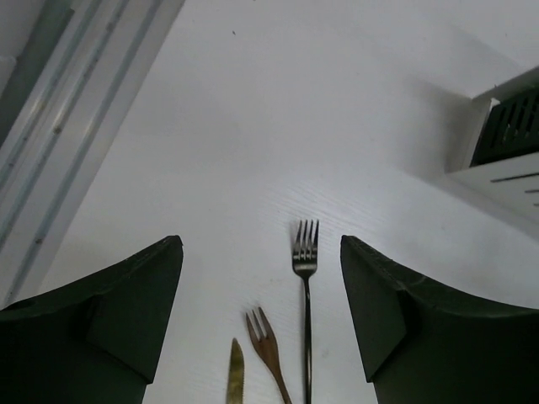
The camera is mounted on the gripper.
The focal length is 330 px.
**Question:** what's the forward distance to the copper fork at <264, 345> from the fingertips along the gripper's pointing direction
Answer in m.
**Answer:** Around 0.017 m forward.

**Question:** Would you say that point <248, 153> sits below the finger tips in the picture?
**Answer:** No.

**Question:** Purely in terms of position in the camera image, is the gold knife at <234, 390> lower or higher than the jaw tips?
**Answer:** The gold knife at <234, 390> is lower in the camera image.

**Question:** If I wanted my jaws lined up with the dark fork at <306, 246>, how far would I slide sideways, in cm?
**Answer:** 4.2 cm right.

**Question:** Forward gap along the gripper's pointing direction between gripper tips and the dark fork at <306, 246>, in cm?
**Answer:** It's 10.4 cm.

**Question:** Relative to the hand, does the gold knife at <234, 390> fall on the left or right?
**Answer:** Left, as far as I can tell.

